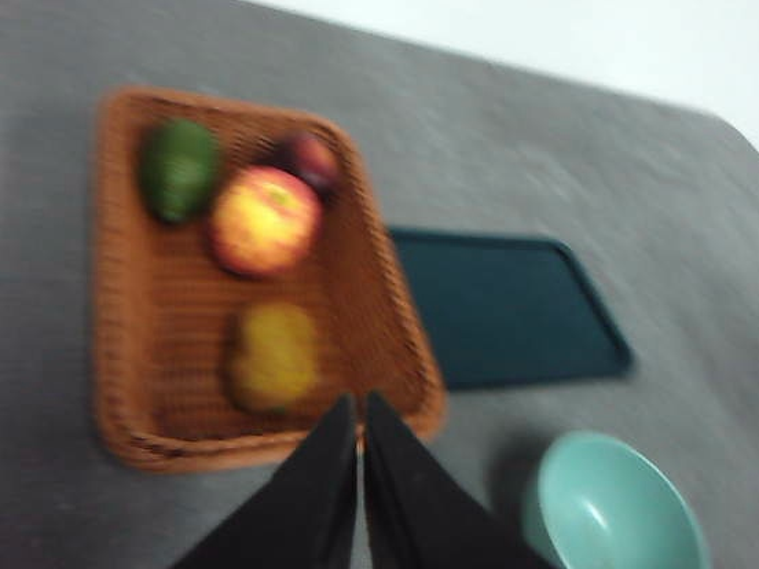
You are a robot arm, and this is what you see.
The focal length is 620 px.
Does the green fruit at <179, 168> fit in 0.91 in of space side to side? no
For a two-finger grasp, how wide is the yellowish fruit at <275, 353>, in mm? 51
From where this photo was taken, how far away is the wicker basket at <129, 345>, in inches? 13.1
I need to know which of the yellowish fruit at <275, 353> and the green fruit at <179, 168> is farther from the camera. green fruit
